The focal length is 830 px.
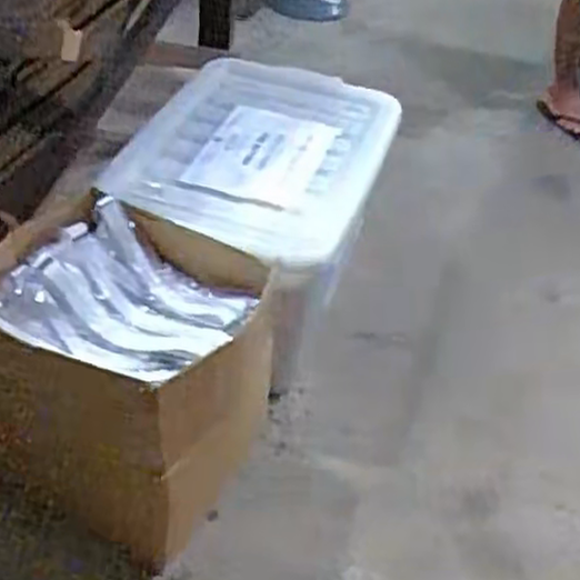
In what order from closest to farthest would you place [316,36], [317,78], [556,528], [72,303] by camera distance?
[72,303] < [556,528] < [317,78] < [316,36]

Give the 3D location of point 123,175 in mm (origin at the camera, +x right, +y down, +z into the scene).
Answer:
(-275, -190, 1369)

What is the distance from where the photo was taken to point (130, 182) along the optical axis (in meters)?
1.368

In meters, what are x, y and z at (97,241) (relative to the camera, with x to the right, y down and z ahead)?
(-0.290, -0.073, 1.247)

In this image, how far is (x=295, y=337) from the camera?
1.381 metres

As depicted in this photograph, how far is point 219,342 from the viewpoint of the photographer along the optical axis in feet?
3.696

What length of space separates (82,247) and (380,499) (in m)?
0.682

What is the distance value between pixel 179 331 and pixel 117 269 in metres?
0.152

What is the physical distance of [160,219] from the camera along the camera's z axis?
1.290 metres

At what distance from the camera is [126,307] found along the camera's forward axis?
1.225 m

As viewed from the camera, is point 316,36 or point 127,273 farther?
point 316,36

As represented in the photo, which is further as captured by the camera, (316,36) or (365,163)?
(316,36)

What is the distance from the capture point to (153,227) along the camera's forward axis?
128.4 centimetres

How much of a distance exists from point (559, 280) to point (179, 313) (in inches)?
33.00

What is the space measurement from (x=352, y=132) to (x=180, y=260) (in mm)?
430

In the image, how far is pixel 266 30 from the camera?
8.937 ft

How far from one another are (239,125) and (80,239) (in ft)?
1.399

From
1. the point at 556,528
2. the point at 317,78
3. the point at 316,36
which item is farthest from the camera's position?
the point at 316,36

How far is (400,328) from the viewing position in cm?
162.5

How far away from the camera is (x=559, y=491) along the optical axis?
1.453 metres

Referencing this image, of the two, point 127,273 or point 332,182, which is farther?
point 332,182

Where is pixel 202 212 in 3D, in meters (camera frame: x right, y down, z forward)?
(-0.140, -0.124, 1.334)

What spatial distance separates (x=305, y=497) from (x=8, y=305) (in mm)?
633
